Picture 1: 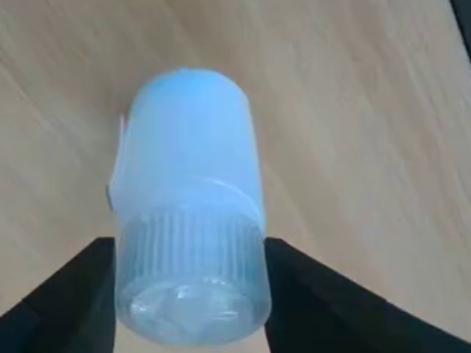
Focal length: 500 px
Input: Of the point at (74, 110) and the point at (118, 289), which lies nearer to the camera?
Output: point at (118, 289)
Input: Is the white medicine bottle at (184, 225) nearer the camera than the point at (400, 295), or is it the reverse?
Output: white medicine bottle at (184, 225)
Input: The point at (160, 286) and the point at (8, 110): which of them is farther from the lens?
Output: point at (8, 110)
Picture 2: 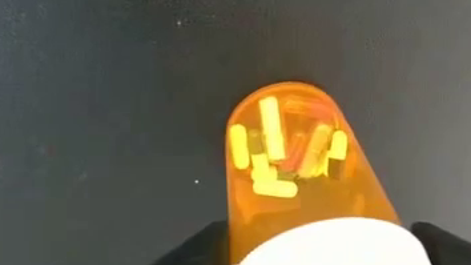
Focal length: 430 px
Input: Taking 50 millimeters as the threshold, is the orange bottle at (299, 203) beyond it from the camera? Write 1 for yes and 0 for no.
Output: 1
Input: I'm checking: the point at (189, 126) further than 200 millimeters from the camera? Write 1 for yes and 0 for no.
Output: 0
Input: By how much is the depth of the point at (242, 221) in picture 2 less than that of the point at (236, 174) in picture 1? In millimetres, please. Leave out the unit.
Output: 21
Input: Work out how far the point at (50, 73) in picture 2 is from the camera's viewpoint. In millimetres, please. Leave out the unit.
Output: 123
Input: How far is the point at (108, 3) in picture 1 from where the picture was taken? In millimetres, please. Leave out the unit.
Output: 121
